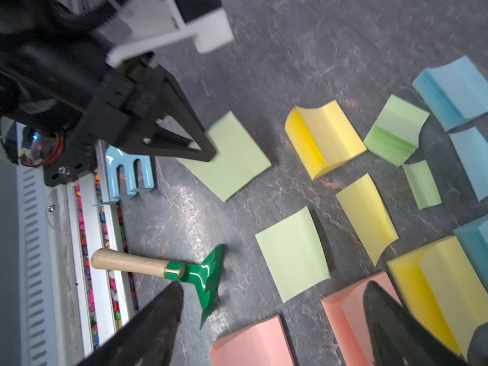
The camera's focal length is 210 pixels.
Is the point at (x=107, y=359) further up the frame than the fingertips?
No.
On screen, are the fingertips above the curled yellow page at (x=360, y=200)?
No.
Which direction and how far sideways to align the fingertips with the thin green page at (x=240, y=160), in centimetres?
3.6 cm left.
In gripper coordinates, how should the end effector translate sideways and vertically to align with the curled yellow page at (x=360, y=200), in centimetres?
10.4 cm right / 4.4 cm down.
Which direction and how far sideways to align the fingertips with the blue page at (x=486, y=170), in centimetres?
25.3 cm right.
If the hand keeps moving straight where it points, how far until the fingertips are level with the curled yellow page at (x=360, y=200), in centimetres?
Approx. 14.7 cm.
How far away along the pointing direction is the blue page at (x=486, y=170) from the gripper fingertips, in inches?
Approx. 6.3 in.
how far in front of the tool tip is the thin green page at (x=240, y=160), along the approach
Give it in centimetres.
Approx. 15.1 cm.
